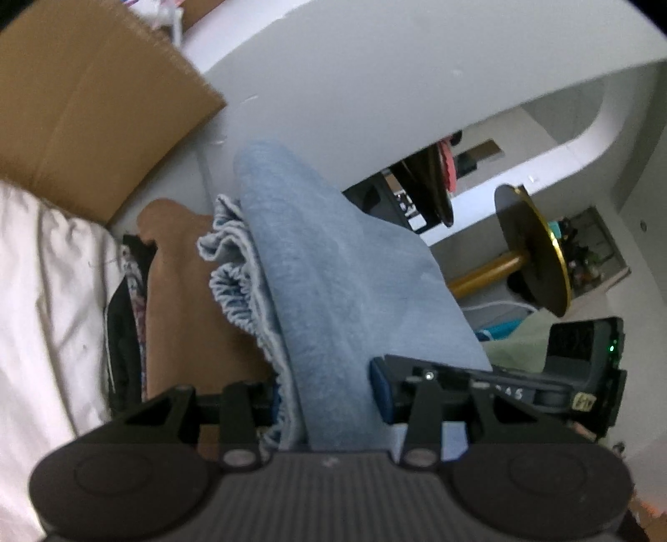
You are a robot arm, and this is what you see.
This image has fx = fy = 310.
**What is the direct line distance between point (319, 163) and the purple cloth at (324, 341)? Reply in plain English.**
I can't answer that: there isn't a purple cloth in the photo.

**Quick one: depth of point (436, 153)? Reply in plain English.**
Roughly 20.3 inches.

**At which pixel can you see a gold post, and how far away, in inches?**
(538, 254), 34.1 inches

